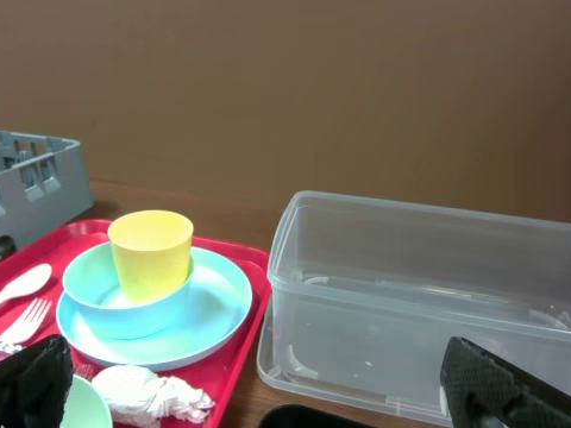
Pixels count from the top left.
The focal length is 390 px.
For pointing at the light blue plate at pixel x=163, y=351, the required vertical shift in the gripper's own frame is down.
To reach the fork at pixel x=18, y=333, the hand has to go left.
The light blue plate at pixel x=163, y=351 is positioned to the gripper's left.
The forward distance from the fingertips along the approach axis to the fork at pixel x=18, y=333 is 19.2 cm.
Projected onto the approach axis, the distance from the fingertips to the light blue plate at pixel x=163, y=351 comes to 18.2 cm.
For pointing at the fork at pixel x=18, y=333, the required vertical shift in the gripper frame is down.
